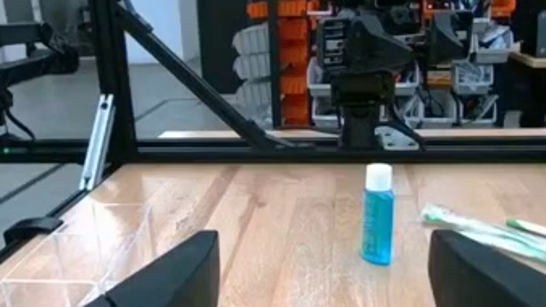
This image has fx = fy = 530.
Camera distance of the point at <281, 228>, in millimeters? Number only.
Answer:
562
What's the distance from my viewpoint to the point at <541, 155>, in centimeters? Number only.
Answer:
71.3
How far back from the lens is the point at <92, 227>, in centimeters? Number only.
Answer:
58.6
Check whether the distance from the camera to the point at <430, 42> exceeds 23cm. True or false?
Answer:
true
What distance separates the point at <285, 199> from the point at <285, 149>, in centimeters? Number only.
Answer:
13.9
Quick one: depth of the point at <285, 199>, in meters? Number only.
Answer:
0.635
